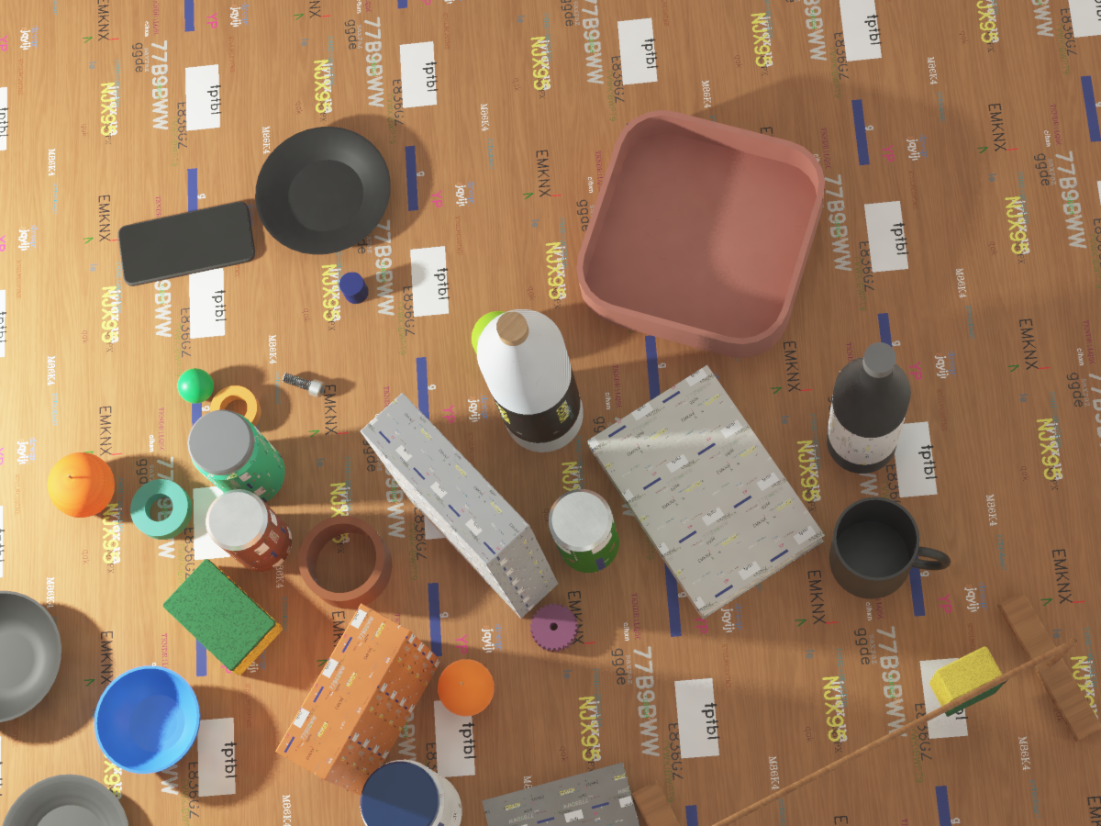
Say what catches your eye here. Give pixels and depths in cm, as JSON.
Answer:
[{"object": "bowl", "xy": [147, 719], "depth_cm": 210.8}, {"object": "mug", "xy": [878, 548], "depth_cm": 208.3}]

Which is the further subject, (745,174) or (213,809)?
(745,174)

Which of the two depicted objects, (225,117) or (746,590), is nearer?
(746,590)

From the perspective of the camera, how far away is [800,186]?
2.204m

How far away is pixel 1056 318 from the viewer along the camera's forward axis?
2137 mm

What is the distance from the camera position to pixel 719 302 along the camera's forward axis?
217.6 centimetres

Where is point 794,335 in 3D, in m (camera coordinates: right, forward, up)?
(0.270, 2.160, 0.086)

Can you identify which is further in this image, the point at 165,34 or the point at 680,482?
the point at 165,34

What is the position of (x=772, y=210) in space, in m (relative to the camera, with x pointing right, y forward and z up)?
(0.250, 2.199, 0.228)

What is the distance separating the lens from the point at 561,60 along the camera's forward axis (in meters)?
2.278

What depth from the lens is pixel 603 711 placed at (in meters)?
2.068

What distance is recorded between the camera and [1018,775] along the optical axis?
2.009 metres

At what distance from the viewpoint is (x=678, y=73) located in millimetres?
2259

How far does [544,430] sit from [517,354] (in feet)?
0.642

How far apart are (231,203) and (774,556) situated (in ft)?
2.465

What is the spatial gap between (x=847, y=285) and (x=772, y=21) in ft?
1.101

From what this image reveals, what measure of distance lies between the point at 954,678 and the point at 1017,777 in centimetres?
16.1

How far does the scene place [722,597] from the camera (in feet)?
6.747
